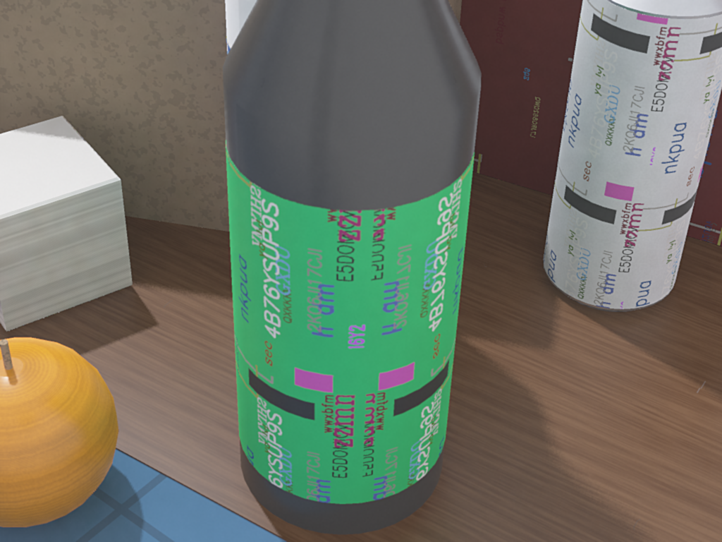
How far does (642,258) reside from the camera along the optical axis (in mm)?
469

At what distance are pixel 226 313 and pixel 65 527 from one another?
114mm

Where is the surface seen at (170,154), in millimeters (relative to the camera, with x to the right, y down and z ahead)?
(-77, -47, 506)

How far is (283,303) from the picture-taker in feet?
1.133

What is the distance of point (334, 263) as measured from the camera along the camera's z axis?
0.331 m

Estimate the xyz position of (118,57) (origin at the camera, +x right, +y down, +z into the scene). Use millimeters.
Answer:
(-94, -83, 482)

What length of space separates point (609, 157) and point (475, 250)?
0.091 m

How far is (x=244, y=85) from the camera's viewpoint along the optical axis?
317 millimetres

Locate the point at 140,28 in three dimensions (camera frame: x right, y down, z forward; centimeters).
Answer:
(-8.3, -9.2, 47.2)

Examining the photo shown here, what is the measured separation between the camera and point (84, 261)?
473 mm

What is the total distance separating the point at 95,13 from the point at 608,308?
0.744 ft

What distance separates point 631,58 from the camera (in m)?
0.419

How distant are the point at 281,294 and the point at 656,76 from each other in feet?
0.526

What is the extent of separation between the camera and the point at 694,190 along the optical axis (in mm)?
464

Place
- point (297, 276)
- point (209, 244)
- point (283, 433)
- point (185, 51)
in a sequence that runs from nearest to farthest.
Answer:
point (297, 276), point (283, 433), point (185, 51), point (209, 244)

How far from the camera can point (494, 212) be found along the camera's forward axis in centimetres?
54.1

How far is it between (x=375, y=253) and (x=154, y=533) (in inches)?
5.22

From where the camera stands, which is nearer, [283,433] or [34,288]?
[283,433]

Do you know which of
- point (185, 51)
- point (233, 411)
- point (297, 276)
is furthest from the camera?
point (185, 51)

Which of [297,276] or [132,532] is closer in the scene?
[297,276]

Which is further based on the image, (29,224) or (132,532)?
(29,224)

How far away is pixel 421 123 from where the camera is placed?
310 millimetres

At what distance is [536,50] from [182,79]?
0.477 ft
